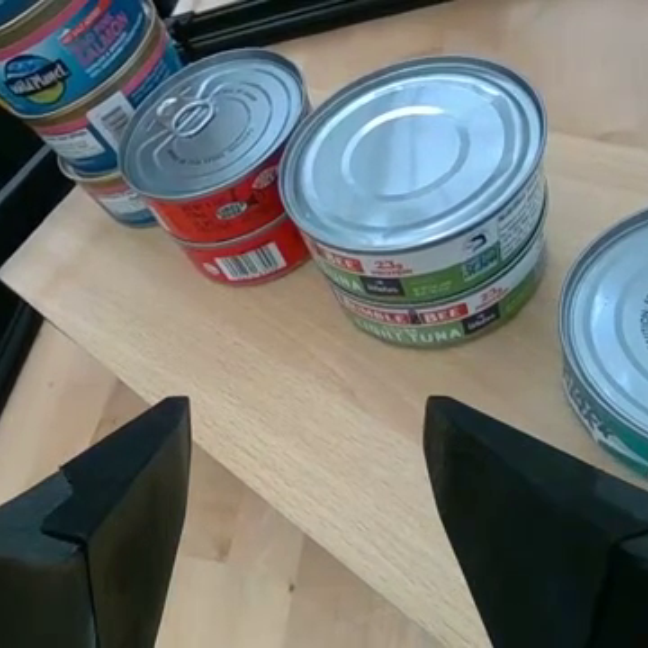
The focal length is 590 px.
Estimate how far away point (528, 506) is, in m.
0.07
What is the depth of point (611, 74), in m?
0.45
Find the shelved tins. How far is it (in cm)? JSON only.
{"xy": [425, 198], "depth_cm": 18.1}
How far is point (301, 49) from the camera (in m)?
0.64
